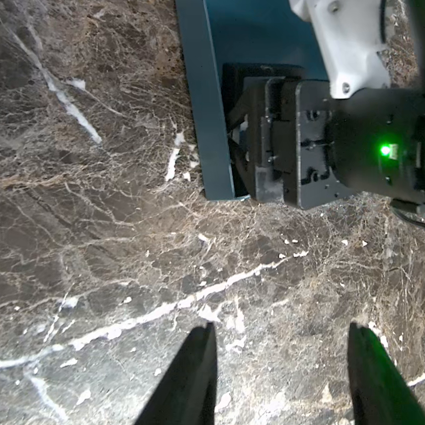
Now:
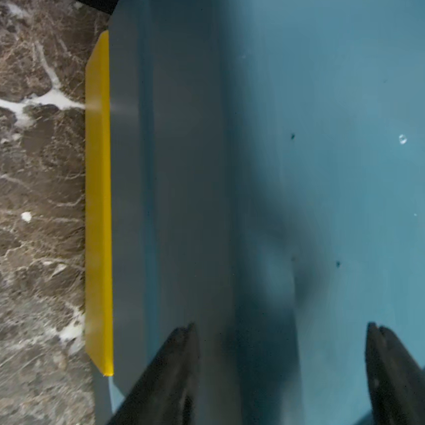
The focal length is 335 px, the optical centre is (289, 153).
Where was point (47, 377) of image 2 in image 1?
[141, 3]
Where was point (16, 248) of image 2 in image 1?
out of view
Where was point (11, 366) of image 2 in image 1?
out of view
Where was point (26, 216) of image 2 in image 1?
out of view
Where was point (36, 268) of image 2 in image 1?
out of view
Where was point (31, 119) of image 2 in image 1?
out of view
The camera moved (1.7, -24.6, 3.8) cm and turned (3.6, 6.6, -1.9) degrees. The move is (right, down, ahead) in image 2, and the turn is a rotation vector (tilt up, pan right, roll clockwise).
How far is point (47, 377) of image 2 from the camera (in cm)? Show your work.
Match in image 1: (141, 3)
Lens distortion: small, but non-square pixels can throw off triangulation
Estimated depth ≈ 22.9 cm
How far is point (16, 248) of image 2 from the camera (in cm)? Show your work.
Match in image 1: out of view, so can't triangulate
Estimated depth ≈ 23.0 cm
